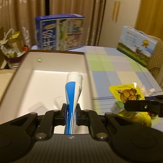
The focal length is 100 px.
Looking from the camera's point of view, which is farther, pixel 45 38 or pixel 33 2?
pixel 33 2

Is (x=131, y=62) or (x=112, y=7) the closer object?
(x=131, y=62)

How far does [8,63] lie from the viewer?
92.2 cm

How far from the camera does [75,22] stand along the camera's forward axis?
0.52 m

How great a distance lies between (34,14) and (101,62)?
1.23 meters

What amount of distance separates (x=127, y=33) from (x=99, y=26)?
89.0 cm

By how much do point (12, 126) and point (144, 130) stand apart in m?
0.10

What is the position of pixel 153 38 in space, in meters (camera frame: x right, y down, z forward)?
(0.635, -0.366, 0.680)

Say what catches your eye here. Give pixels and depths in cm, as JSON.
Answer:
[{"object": "blue-and-white tube", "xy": [73, 92], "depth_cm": 13.8}]

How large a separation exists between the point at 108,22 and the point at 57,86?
1166mm

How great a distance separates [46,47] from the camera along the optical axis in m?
0.52

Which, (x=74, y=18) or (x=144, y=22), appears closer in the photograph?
(x=74, y=18)

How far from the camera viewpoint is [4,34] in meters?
0.92

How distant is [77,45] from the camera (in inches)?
25.68

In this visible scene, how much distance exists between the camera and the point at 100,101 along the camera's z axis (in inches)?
15.62

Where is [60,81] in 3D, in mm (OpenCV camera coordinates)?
(-87, 1, 435)

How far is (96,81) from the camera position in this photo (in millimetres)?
471

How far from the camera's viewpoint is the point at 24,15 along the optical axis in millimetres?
1108
